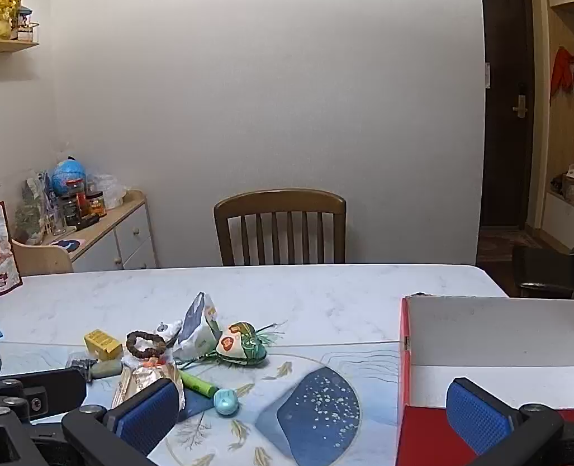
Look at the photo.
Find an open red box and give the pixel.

(524, 356)

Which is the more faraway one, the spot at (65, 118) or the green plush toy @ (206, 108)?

Can't see any green plush toy.

